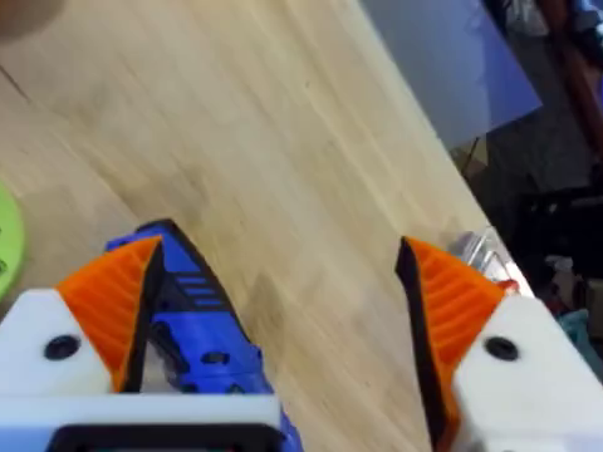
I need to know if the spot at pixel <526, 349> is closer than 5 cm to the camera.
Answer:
no
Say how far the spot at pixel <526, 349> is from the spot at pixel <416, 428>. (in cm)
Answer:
about 34.9 cm
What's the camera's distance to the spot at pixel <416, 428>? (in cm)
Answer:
about 42.9 cm
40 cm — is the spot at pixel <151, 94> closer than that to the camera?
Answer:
yes
